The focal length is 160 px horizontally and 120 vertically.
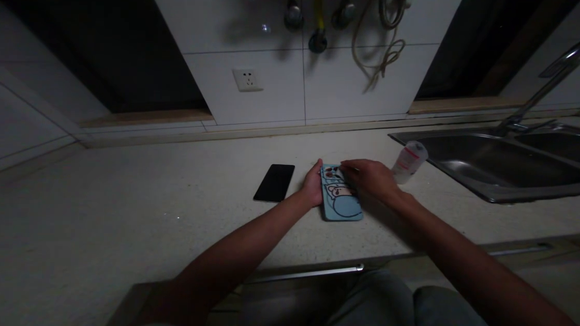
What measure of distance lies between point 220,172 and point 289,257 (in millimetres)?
347

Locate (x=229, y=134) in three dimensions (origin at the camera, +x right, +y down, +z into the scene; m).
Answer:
(-0.254, -0.163, 0.687)

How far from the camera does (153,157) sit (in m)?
0.616

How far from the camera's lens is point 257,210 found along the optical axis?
368mm

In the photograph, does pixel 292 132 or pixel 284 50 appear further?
pixel 292 132

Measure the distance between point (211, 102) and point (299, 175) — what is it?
48.5cm

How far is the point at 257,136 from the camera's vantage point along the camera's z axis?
0.696 metres

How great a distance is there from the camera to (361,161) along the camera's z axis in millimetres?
316

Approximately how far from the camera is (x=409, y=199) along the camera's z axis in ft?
0.886

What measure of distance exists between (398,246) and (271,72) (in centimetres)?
69.0

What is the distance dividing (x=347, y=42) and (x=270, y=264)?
2.481ft

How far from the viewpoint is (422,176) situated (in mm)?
419

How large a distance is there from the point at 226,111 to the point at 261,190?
1.459ft

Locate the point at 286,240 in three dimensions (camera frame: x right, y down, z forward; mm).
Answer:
(-6, 187, 308)

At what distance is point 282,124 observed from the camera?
0.672 meters

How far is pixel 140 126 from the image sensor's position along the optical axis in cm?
71.3

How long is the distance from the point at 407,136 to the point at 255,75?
0.659 m

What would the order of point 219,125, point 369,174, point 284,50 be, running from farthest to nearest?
point 219,125 > point 284,50 > point 369,174

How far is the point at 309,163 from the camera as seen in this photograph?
19.45 inches

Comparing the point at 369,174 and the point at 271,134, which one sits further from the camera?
the point at 271,134

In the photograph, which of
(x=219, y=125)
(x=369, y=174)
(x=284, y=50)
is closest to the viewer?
(x=369, y=174)

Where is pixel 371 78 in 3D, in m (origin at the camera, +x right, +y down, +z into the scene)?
(0.290, -0.402, 0.533)

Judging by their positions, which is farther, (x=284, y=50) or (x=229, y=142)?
(x=229, y=142)
